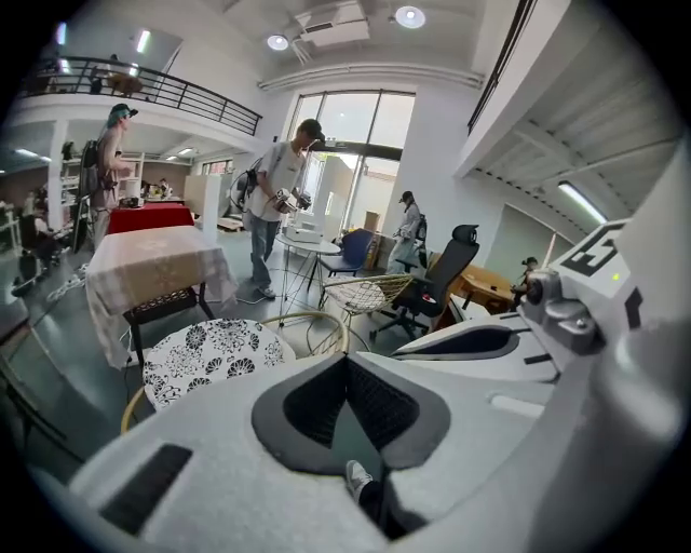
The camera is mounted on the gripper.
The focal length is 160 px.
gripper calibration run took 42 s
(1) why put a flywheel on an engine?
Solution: It stores rotational energy to smooth out the engine's speed between power strokes.
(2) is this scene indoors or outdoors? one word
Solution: Indoors
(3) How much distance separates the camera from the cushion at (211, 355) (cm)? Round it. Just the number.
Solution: 39
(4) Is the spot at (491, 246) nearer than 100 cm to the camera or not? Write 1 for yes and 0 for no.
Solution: 0
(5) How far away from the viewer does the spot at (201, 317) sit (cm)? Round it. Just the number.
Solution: 103
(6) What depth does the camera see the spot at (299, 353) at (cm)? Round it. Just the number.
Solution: 105
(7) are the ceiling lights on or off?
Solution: The ceiling lights are on.
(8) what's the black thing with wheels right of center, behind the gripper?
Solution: an office swivel chair
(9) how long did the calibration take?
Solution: 42 s
